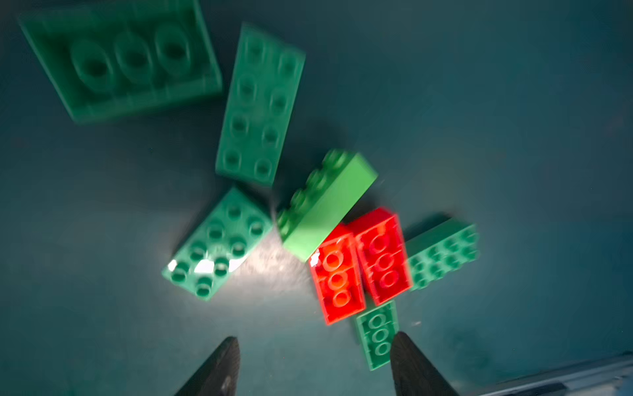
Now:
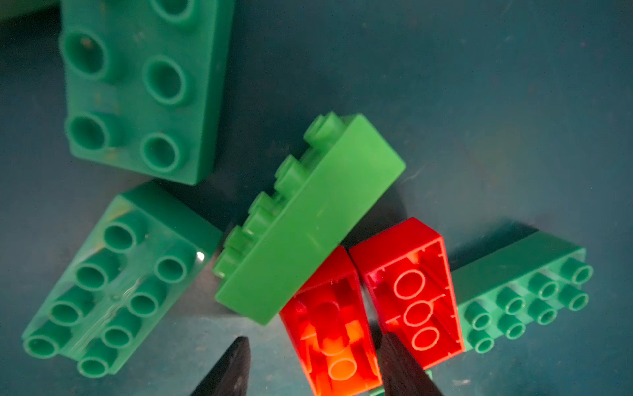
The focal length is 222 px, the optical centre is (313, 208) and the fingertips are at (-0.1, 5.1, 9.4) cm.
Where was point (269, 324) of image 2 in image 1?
[300, 269]
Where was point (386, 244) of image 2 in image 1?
[366, 220]
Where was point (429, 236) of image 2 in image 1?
[389, 215]
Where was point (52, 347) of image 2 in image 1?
[184, 276]
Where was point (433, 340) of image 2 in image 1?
[393, 280]
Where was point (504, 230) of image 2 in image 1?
[433, 217]
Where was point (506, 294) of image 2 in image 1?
[433, 251]
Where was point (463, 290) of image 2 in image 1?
[411, 250]
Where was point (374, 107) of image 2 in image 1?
[359, 145]
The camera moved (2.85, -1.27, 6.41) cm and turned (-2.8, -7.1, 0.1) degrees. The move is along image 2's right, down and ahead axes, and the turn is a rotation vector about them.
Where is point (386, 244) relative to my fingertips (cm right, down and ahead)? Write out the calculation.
Match in image 1: (366, 220)
Lens distortion: small
With the camera's turn undone = (366, 220) rotated by (2.8, 7.1, -0.1) degrees = (396, 209)
Disparity in y = 209 - 244 = -35 px
Pixels from centre = 209 - 208 = 1 px
Depth = (focal length × move down - pixels from centre × move ahead) / disparity = (222 × (-1.27) - 1 × 6.41) / (-35) = (-281.94 - 6.41) / (-35) = -288.35 / (-35) = 8.2 cm
Right of the camera = (x - centre x) × depth / focal length = (386 - 313) × 8.2 / 222 = 2.7 cm
Down from the camera = (y - centre y) × depth / focal length = (244 - 208) × 8.2 / 222 = 1.3 cm
From the fingertips = (right, down, depth) - fingertips = (2.7, 1.3, 8.2) - (-0.1, 5.1, 9.4) = (2.8, -3.8, -1.2) cm
Would closing now pinch that exact spot? no
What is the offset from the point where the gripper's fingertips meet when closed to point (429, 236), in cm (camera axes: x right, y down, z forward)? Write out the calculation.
Match in image 1: (389, 215)
Lens distortion: small
With the camera's turn undone = (389, 215) rotated by (2.8, 7.1, -0.1) degrees = (421, 204)
Disparity in y = 204 - 236 = -32 px
Pixels from centre = 204 - 208 = -4 px
Depth = (focal length × move down - pixels from centre × move ahead) / disparity = (222 × (-1.27) - (-4) × 6.41) / (-32) = (-281.94 - (-25.64)) / (-32) = -256.3 / (-32) = 8.0 cm
Right of the camera = (x - centre x) × depth / focal length = (429 - 313) × 8.0 / 222 = 4.2 cm
Down from the camera = (y - centre y) × depth / focal length = (236 - 208) × 8.0 / 222 = 1.0 cm
From the fingertips = (right, down, depth) - fingertips = (4.2, 1.0, 8.0) - (-0.1, 5.1, 9.4) = (4.3, -4.1, -1.4) cm
Would closing now pinch that exact spot? no
